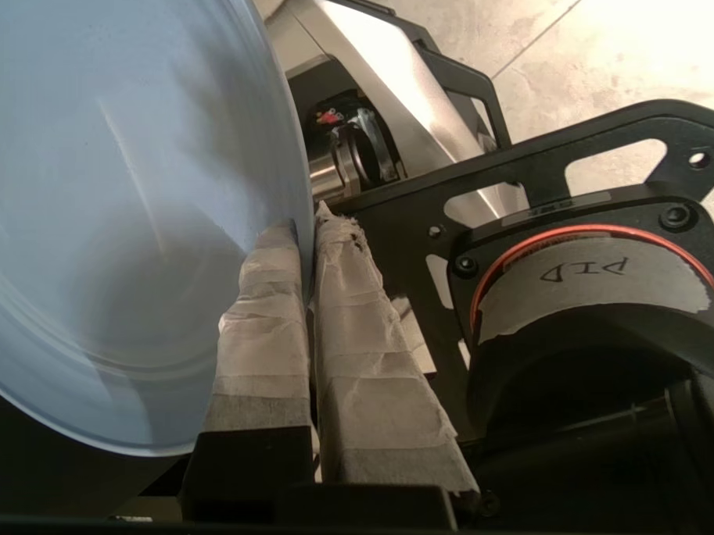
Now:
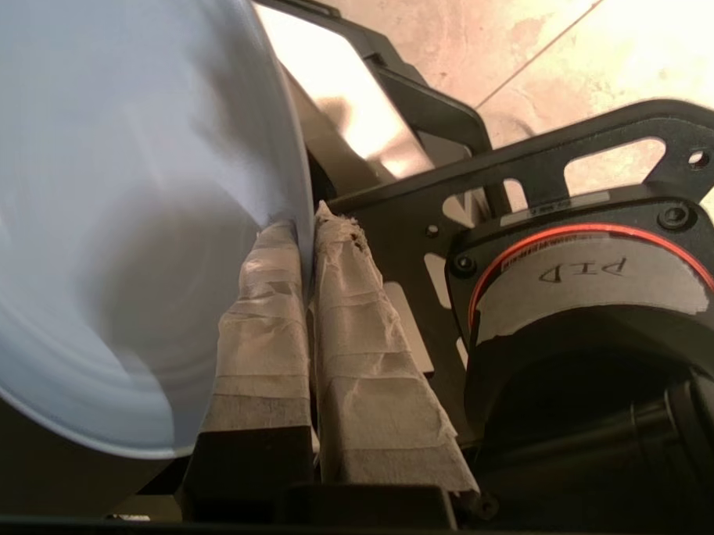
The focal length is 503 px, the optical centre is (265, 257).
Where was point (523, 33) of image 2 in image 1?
[520, 28]
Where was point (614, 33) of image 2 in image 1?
[585, 27]
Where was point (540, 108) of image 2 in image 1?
[533, 83]
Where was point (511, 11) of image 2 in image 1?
[511, 12]
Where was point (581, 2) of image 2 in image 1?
[561, 5]
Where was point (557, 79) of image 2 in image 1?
[545, 61]
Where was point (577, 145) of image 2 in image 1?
on the gripper
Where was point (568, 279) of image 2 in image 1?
on the gripper
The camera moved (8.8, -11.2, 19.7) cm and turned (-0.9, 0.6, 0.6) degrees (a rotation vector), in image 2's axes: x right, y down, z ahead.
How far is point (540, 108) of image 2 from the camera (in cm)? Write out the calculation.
In image 1: (533, 83)
Lens distortion: small
Corrected for the turn = (533, 83) rotated by (0.9, -0.6, -0.6) degrees = (526, 72)
Parallax in y = 72 - 108 = -36 px
Pixels from centre = 72 - 257 = -185 px
Depth = (focal length * move down - pixels from centre * move ahead) / parallax = (503 * (-11.2) - (-185) * 19.7) / (-36) = (-5633.6 - (-3644.5)) / (-36) = -1989.1 / (-36) = 55.3 cm
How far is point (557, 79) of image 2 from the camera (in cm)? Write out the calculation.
In image 1: (545, 61)
Lens distortion: small
Corrected for the turn = (545, 61) rotated by (0.9, -0.6, -0.6) degrees = (538, 50)
Parallax in y = 50 - 79 = -29 px
Pixels from centre = 50 - 257 = -207 px
Depth = (focal length * move down - pixels from centre * move ahead) / parallax = (503 * (-11.2) - (-207) * 19.7) / (-29) = (-5633.6 - (-4077.9)) / (-29) = -1555.7 / (-29) = 53.6 cm
